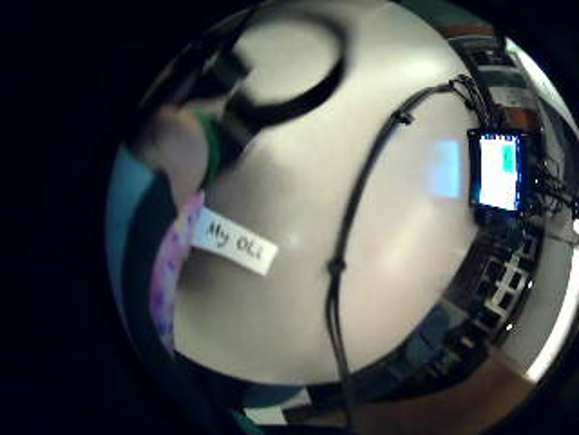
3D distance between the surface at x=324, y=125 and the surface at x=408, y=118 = 7.8 cm
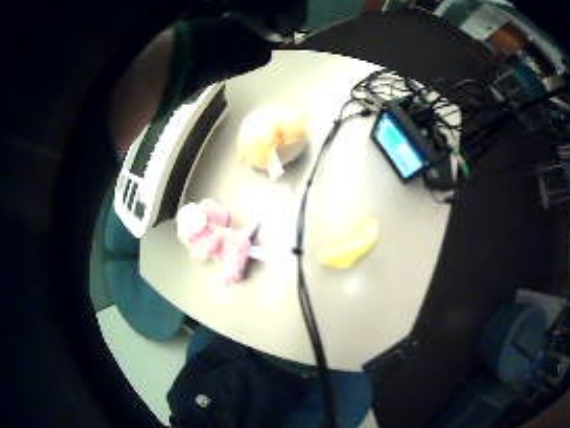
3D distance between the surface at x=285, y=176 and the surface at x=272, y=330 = 30.9 cm
